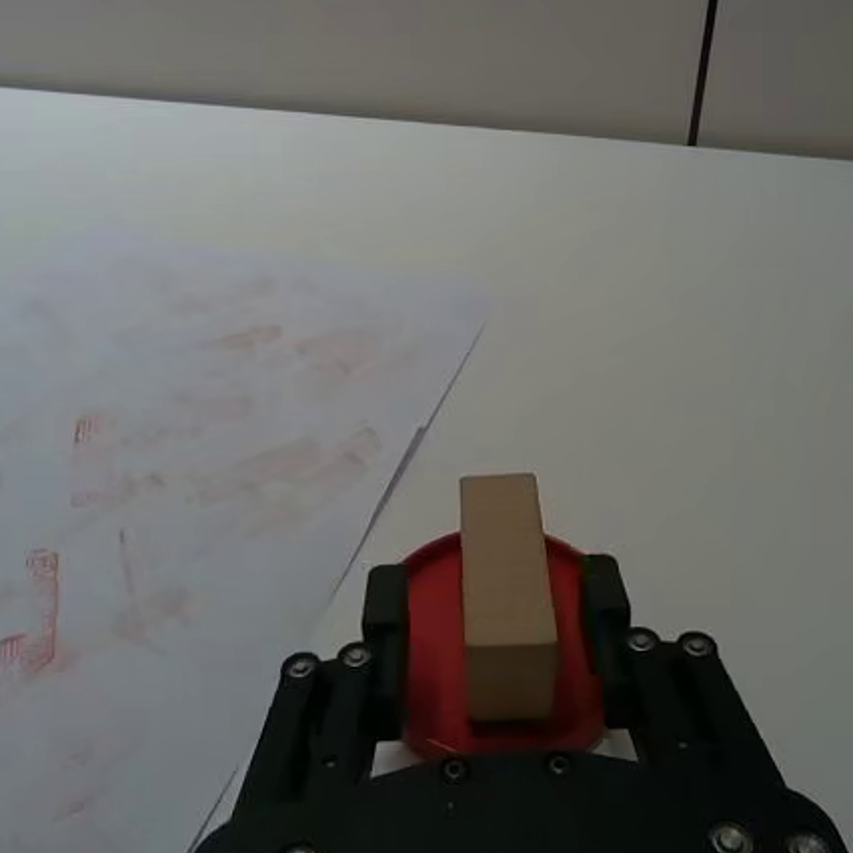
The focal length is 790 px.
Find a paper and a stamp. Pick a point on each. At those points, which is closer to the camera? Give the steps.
Paper: pixel (97, 509), depth ≈ 24.2 cm
Stamp: pixel (505, 597), depth ≈ 16.0 cm
Depths: 16.0 < 24.2
Answer: stamp
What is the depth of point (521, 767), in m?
0.111
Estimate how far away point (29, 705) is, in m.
0.194
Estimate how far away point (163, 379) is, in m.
0.288
